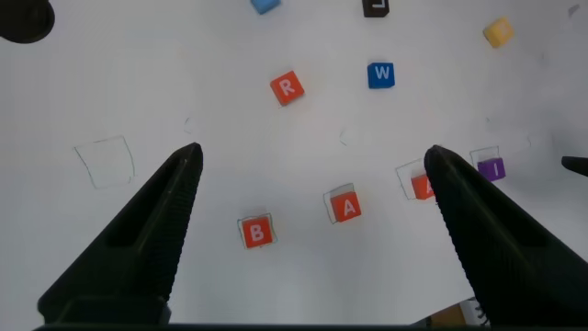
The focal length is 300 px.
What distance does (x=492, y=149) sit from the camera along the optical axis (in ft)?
1.421

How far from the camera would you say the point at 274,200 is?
0.357 m

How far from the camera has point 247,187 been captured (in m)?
0.351

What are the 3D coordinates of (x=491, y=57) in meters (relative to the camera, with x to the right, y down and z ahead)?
(0.302, -0.160, 0.438)

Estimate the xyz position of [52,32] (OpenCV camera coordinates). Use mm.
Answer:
(-250, -140, 311)

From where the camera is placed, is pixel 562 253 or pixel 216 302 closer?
pixel 562 253

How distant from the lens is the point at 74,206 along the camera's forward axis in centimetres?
31.0

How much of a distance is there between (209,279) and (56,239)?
163mm

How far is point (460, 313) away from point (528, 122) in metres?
1.086

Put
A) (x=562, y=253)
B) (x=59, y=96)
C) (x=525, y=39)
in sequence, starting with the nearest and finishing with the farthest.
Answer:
(x=562, y=253) < (x=59, y=96) < (x=525, y=39)

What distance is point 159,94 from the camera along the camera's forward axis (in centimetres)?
33.3

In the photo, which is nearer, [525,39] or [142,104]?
[142,104]

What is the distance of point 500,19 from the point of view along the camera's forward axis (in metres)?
0.426

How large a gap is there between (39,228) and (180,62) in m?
0.228

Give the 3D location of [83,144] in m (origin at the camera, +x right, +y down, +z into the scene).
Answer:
(-0.219, -0.021, 0.314)

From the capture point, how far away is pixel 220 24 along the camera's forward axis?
35.0 centimetres

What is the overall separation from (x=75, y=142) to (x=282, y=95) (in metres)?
0.229

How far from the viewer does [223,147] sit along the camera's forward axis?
346 mm

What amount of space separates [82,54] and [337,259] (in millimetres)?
375

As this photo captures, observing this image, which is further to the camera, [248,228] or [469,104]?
[469,104]

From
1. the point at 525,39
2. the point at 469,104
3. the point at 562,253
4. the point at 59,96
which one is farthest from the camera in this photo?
the point at 525,39

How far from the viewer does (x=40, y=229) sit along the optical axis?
0.991ft

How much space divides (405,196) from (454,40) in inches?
9.34
